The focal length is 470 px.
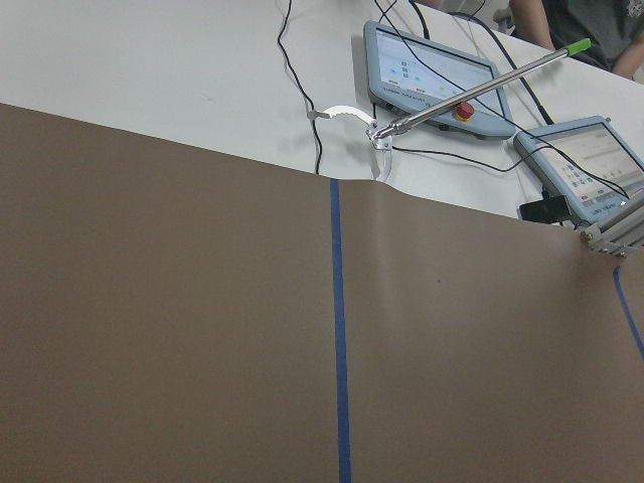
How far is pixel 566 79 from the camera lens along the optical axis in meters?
1.127

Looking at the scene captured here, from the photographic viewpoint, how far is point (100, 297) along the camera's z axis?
38.1 cm

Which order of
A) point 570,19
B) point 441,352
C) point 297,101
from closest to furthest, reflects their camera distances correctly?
1. point 441,352
2. point 297,101
3. point 570,19

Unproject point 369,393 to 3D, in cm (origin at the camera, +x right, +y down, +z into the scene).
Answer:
(4.2, 13.3, 41.7)

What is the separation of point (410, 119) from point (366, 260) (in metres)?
0.352

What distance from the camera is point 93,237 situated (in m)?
0.406

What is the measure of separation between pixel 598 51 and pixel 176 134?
1.505 m

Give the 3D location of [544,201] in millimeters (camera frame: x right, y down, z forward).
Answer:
(368, -71, 775)

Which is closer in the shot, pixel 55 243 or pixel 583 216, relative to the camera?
pixel 55 243

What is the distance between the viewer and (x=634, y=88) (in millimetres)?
1246

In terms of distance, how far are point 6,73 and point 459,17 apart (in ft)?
3.114

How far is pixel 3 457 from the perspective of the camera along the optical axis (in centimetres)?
30.5

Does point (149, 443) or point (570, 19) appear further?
point (570, 19)

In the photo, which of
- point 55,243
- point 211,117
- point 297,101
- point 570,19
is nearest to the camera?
point 55,243

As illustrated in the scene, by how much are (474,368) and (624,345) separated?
0.753 feet

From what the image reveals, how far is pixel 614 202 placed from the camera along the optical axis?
856 mm

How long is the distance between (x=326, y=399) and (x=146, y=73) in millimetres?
529

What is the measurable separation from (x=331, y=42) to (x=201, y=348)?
67.5 centimetres

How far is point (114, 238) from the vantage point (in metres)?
0.412

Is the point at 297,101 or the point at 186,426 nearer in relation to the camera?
the point at 186,426

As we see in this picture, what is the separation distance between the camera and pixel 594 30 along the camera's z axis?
151.2 cm

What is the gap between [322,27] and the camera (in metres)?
0.882

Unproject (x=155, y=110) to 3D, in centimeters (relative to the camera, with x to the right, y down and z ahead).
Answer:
(-22.9, -18.4, 64.0)
